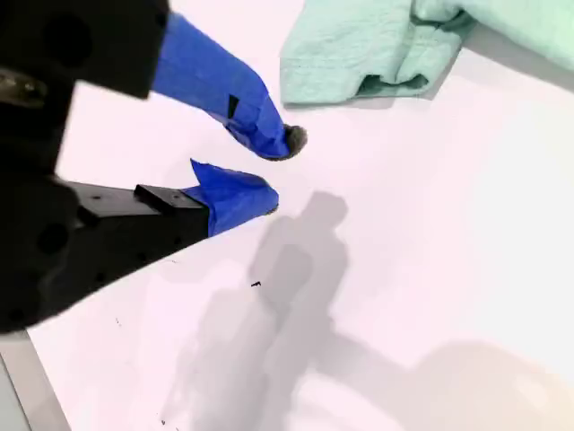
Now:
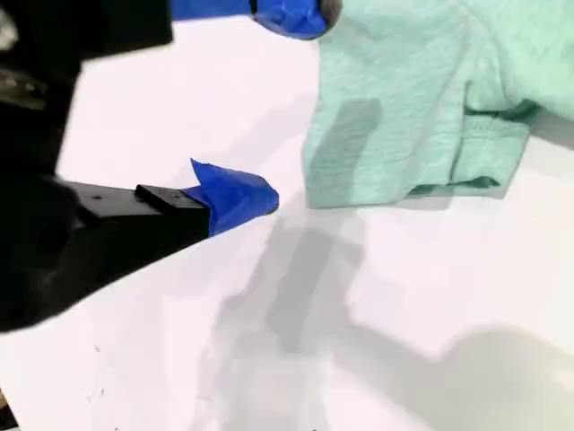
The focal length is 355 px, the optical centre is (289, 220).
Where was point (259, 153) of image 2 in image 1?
[251, 63]
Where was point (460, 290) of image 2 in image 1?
[387, 176]
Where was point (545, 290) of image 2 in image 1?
[451, 174]
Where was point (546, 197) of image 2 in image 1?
[466, 98]
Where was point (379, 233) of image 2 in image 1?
[334, 130]
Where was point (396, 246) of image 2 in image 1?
[345, 140]
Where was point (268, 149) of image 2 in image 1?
[259, 59]
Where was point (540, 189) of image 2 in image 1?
[463, 91]
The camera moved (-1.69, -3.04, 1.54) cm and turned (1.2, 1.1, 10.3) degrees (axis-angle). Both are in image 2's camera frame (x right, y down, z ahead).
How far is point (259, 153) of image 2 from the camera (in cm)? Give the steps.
Same point in image 1: (251, 63)
Lens distortion: small
Corrected for the turn = (251, 63) rotated by (-1.2, -1.1, -10.3) degrees = (218, 81)
Disparity in y = 81 − 153 = -72 px
Pixels from centre = 81 − 220 = -139 px
Depth = (focal length × move down − pixels from centre × move ahead) / disparity = (355 × (-3.04) − (-139) × 1.54) / (-72) = (-1079.2 − (-214.06)) / (-72) = -865.14 / (-72) = 12.0 cm
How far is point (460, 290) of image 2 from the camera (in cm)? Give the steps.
Same point in image 1: (387, 176)
Lens distortion: small
Corrected for the turn = (387, 176) rotated by (-1.2, -1.1, -10.3) degrees = (371, 168)
Disparity in y = 168 − 290 = -122 px
Pixels from centre = 168 − 220 = -52 px
Depth = (focal length × move down − pixels from centre × move ahead) / disparity = (355 × (-3.04) − (-52) × 1.54) / (-122) = (-1079.2 − (-80.08)) / (-122) = -999.12 / (-122) = 8.2 cm
